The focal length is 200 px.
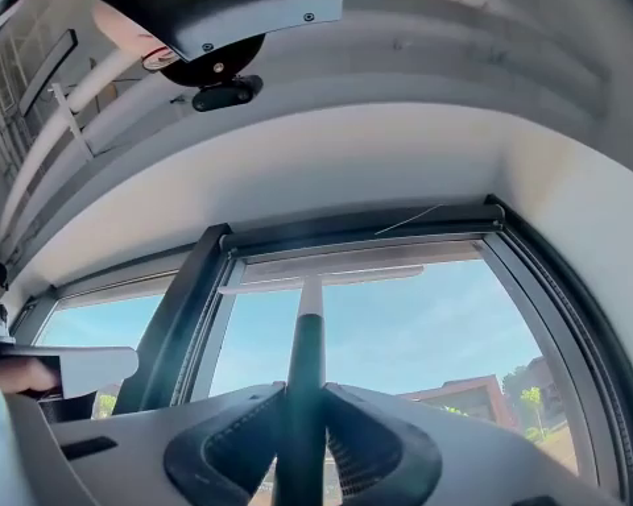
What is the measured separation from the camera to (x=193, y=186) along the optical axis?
20.45 inches

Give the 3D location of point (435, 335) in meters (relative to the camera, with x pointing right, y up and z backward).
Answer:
(0.324, -0.209, -0.461)

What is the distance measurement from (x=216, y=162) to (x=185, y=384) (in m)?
0.523

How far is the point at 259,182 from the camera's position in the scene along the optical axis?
0.531 meters

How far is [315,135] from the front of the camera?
1.519 ft

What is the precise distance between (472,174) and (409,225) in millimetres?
288

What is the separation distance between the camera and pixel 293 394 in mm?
91

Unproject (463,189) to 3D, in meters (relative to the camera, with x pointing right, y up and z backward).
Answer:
(0.445, 0.208, -0.538)

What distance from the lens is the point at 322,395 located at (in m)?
0.091

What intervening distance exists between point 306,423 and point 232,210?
0.598 metres

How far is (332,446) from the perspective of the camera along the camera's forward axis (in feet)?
0.257

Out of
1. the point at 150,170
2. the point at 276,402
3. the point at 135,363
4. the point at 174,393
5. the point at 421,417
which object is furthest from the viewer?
the point at 150,170

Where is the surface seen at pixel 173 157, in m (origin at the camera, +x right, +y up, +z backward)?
(-0.381, 0.277, -0.458)

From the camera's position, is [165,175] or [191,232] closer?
[165,175]

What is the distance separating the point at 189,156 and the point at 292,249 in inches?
14.96

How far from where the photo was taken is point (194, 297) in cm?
38.1

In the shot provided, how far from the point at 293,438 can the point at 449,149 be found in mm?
660

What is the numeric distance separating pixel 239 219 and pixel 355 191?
35.5 cm

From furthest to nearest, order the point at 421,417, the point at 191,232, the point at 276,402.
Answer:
1. the point at 191,232
2. the point at 276,402
3. the point at 421,417

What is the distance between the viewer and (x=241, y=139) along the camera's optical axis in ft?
1.496

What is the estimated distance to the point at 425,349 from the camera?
1.451 feet

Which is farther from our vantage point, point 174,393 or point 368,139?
point 368,139

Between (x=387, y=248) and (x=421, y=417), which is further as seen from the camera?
(x=387, y=248)
